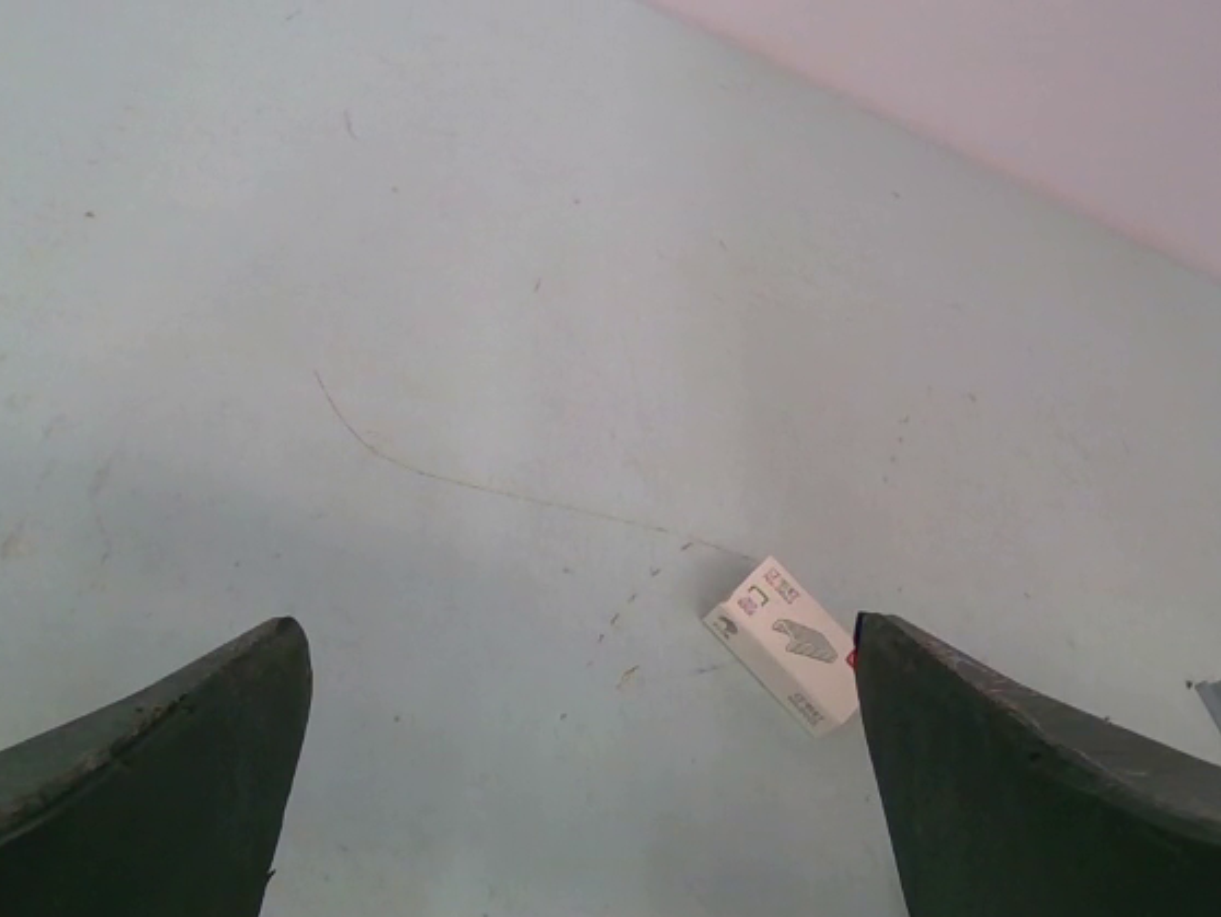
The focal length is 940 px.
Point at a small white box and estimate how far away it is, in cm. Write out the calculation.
Position in the image: (775, 629)
Opposite edges: (762, 683), (830, 615)
Size in the image = √((830 - 762)² + (683 - 615)²) = 96 px
Actual size ≈ 3.3 cm
Depth = focal length × actual size / size in the image = 940 × 3.3 / 96 = 32.3 cm
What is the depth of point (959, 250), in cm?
54.7
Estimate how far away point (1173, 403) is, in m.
0.549
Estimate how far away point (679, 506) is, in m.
0.344
